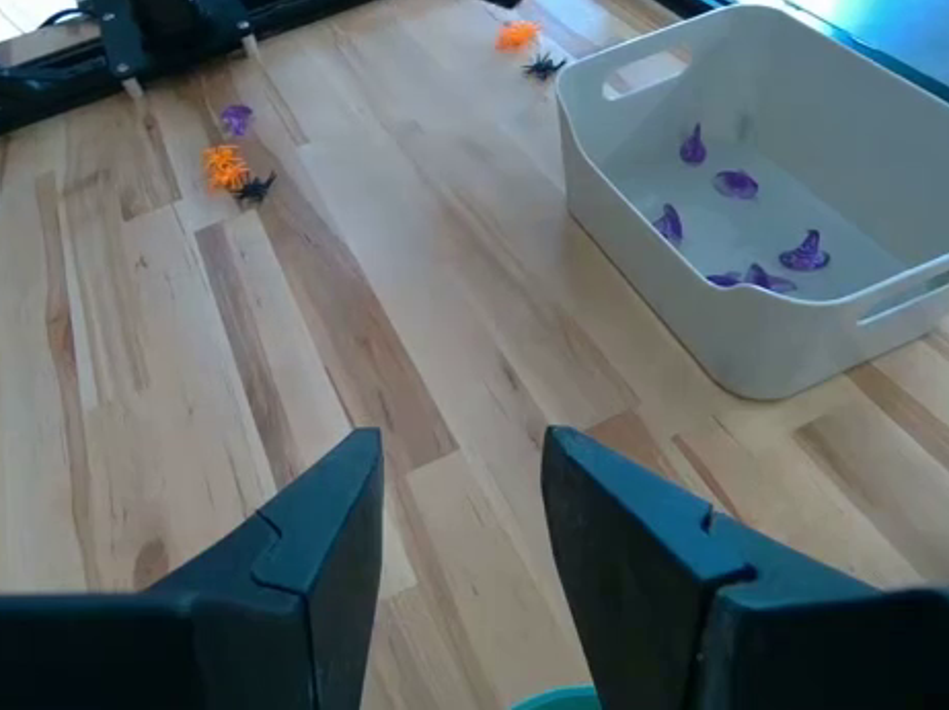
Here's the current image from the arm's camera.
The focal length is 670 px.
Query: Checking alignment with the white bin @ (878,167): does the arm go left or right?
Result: right
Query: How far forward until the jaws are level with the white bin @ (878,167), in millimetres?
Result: 251 millimetres
